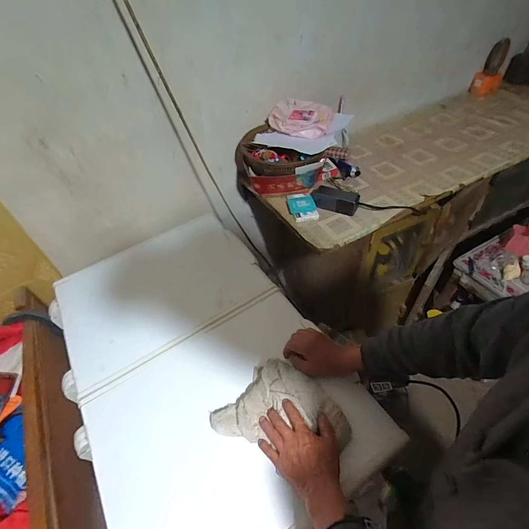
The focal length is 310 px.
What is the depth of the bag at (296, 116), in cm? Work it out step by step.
Endpoints: (268, 114), (331, 124)
Physical size ≈ 20.3 cm
Apparent size = √((331 - 268)² + (124 - 114)²) = 64 px
Distance from the camera = focal length · physical size / apparent size = 310 · 20.3 / 64 = 98.3 cm
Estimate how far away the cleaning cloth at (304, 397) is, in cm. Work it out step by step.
Endpoints: (209, 414), (350, 428)
Physical size ≈ 27.8 cm
Apparent size = √((350 - 209)² + (428 - 414)²) = 142 px
Distance from the camera = focal length · physical size / apparent size = 310 · 27.8 / 142 = 60.7 cm
